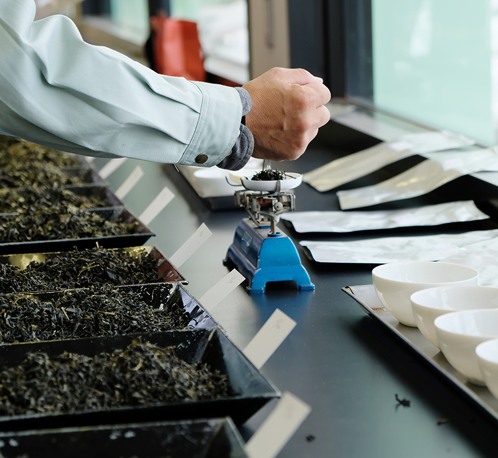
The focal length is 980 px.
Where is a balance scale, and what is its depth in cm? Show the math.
Position in the image: (264, 235)
Edges: (262, 182), (263, 291)
Size in pixels = √((263 - 262)² + (291 - 182)²) = 109 px
Actual size ≈ 12.5 cm
Depth = focal length × actual size / size in pixels = 980 × 12.5 / 109 = 112.4 cm
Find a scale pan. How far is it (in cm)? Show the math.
Position in the image: (272, 184)
Edges: (234, 181), (302, 181)
Size in pixels = 302 - 234 = 68 px
Actual size ≈ 7.7 cm
Depth = focal length × actual size / size in pixels = 980 × 7.7 / 68 = 111.0 cm
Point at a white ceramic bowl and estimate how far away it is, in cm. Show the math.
Position in the image: (415, 281)
Edges: (376, 293), (475, 270)
Size in pixels = √((475 - 376)² + (293 - 270)²) = 102 px
Actual size ≈ 10.3 cm
Depth = focal length × actual size / size in pixels = 980 × 10.3 / 102 = 99.0 cm
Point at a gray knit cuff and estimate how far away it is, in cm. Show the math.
Position in the image: (241, 139)
Edges: (236, 169), (248, 92)
Size in pixels = √((248 - 236)² + (169 - 92)²) = 78 px
Actual size ≈ 8.4 cm
Depth = focal length × actual size / size in pixels = 980 × 8.4 / 78 = 105.5 cm
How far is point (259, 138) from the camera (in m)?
1.065
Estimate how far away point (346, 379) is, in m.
0.902
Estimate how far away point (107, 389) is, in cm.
83.1
